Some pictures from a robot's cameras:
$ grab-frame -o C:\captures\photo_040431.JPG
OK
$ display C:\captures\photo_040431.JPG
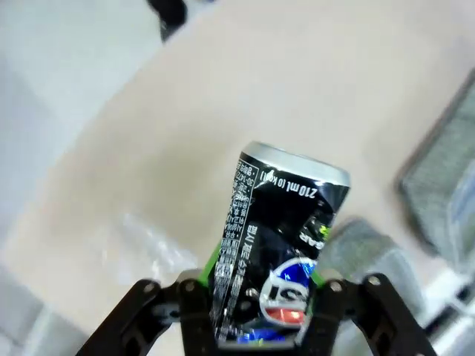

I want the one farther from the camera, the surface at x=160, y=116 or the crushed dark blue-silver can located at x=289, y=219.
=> surface at x=160, y=116
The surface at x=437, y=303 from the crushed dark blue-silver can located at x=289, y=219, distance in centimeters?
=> 87.1
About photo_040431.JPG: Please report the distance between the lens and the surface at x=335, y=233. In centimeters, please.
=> 31.1
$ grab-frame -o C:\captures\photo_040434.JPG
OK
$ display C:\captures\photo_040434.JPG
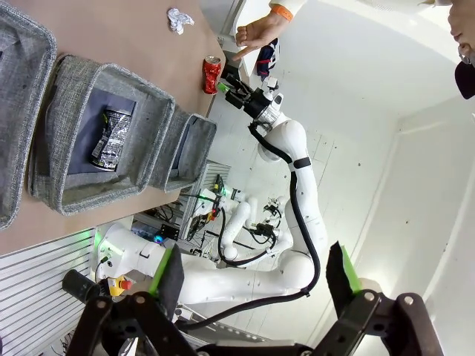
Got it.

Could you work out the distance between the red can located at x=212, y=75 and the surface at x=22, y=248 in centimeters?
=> 72.5
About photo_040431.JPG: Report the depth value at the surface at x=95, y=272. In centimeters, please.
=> 27.4
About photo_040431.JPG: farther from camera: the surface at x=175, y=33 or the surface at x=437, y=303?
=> surface at x=437, y=303
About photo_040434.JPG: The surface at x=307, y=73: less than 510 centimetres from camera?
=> yes
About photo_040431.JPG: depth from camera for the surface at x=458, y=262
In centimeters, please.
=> 27.6
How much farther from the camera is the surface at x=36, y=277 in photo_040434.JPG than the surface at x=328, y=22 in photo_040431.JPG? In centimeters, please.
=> 30.2
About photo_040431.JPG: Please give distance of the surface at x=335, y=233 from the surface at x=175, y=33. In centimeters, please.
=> 28.1
